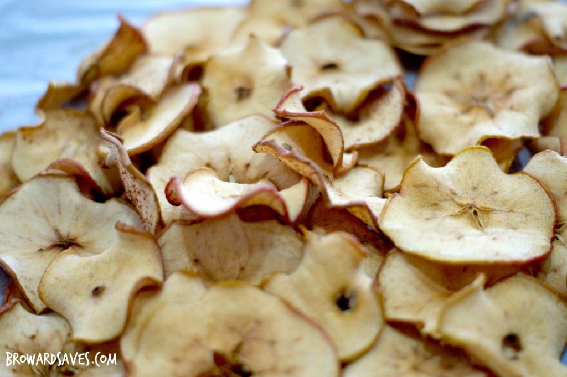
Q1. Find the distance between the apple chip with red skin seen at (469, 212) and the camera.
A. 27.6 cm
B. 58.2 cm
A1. A

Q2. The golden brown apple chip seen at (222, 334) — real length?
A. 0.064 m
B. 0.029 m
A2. A

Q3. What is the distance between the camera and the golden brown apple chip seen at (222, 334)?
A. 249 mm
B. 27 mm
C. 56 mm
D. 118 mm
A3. A

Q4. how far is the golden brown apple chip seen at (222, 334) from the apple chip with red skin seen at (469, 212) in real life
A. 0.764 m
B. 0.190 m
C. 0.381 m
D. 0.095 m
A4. D

